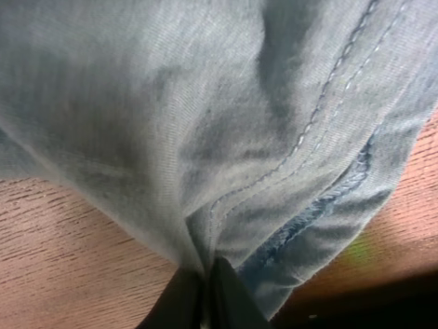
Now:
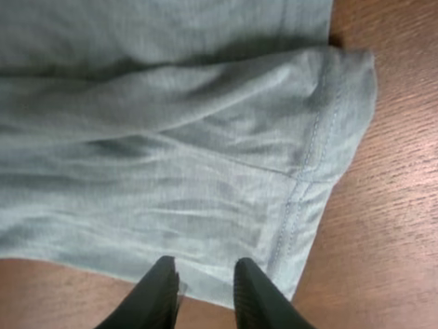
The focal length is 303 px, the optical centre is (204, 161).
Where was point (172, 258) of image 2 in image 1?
on the gripper
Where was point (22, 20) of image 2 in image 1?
out of view
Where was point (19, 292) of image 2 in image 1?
out of view
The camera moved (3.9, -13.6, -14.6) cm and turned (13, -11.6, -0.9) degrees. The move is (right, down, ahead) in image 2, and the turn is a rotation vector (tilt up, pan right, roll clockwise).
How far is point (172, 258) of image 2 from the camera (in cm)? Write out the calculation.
Match in image 1: it moves with the camera, so can't triangulate
Depth ≈ 9.1 cm
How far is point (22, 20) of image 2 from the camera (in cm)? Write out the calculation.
Match in image 1: out of view, so can't triangulate
Depth ≈ 14.7 cm
